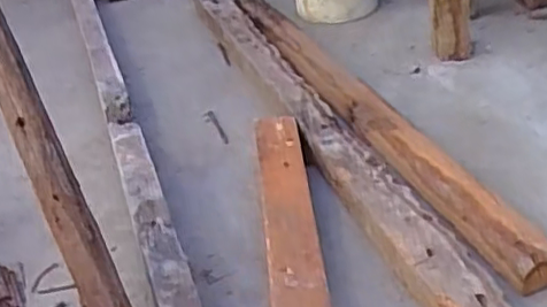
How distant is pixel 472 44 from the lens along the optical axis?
48.72 inches

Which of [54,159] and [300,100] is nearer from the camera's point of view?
[54,159]

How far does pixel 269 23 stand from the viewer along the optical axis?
55.24 inches

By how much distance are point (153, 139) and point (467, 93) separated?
0.506 metres

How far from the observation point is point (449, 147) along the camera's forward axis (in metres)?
1.013

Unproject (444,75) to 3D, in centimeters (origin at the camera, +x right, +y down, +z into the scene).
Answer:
(28.3, -12.9, 118.4)

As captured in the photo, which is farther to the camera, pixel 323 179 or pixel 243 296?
pixel 323 179

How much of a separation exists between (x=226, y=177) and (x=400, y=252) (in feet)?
1.124

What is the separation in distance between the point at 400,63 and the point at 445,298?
63.8cm

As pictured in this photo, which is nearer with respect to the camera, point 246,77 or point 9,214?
point 9,214

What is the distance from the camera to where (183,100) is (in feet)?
4.166

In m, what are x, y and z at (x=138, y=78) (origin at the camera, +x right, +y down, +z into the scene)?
(-0.242, -0.134, 1.291)

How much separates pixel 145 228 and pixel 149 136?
34.7cm

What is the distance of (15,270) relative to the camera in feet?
2.925

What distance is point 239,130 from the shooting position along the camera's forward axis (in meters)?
1.090

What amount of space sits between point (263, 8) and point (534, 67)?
557mm

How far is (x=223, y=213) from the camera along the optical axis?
941mm

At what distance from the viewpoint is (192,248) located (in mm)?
894

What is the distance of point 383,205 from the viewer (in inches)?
32.61

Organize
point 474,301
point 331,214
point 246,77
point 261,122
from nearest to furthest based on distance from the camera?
1. point 474,301
2. point 331,214
3. point 261,122
4. point 246,77

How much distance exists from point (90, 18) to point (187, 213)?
2.575 feet

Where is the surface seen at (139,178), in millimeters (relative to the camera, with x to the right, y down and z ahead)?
(-173, 33, 921)

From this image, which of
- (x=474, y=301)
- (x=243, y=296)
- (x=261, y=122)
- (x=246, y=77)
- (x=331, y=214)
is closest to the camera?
(x=474, y=301)
